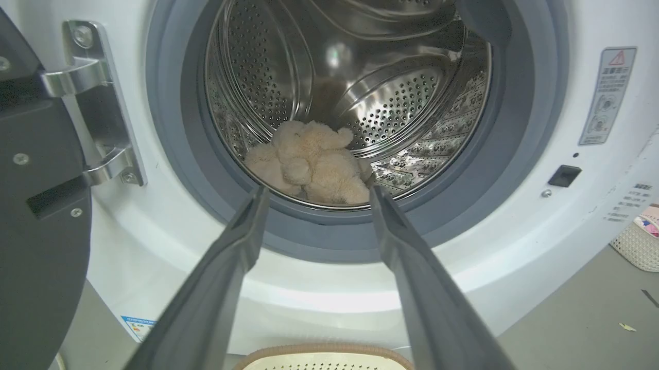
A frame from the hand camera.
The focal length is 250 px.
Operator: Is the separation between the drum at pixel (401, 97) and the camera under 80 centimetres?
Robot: Yes
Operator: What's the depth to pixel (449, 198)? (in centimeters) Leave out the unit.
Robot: 28.3
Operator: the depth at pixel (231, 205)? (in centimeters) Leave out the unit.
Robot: 26.7
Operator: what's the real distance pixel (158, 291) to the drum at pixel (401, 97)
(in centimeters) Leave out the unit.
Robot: 56.9
